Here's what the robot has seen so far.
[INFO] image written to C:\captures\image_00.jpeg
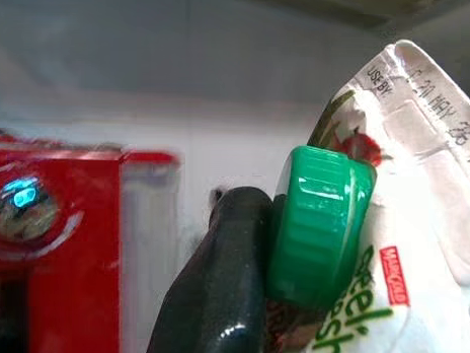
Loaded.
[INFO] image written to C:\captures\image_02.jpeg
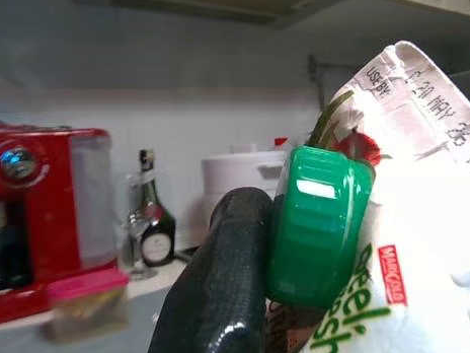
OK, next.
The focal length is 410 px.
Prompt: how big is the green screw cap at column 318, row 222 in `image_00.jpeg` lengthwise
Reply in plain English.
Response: In real life, the green screw cap at column 318, row 222 in `image_00.jpeg` is about 1.0 in long.

